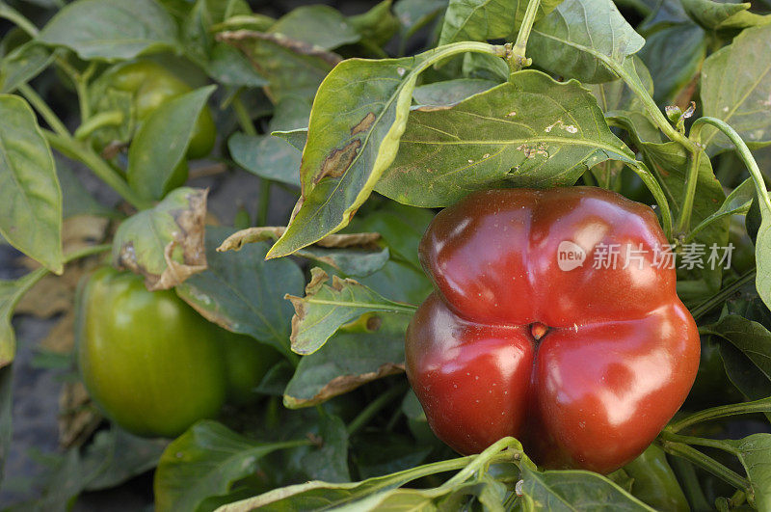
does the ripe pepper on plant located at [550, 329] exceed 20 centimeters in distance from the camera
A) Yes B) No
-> A) Yes
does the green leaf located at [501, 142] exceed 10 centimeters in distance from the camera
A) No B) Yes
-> B) Yes
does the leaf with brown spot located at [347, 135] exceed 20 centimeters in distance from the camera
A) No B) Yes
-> B) Yes
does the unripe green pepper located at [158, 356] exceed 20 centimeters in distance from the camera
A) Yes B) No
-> A) Yes
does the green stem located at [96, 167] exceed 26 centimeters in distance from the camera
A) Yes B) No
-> A) Yes
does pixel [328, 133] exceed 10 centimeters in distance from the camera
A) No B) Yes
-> B) Yes
